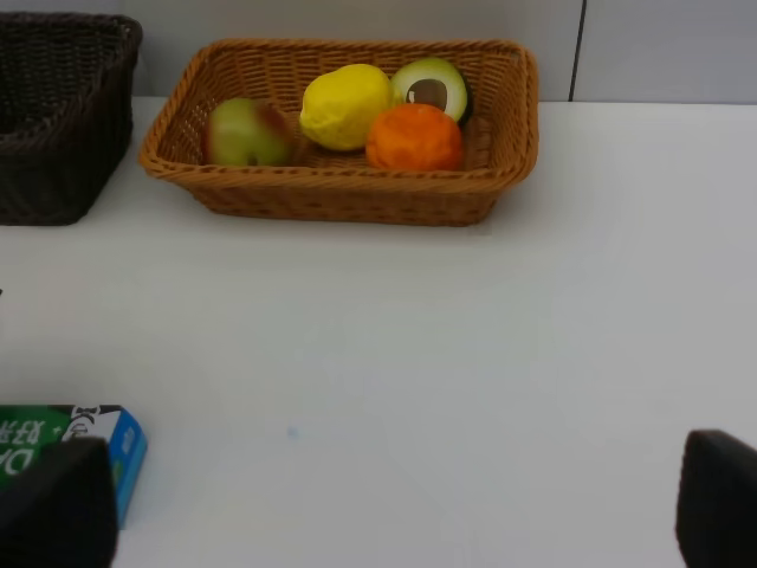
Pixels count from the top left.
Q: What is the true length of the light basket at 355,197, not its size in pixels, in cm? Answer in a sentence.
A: Along its longest axis, the light basket at 355,197 measures 29.4 centimeters.
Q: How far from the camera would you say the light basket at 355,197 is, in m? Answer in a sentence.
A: The range from the camera to the light basket at 355,197 is 0.525 meters.
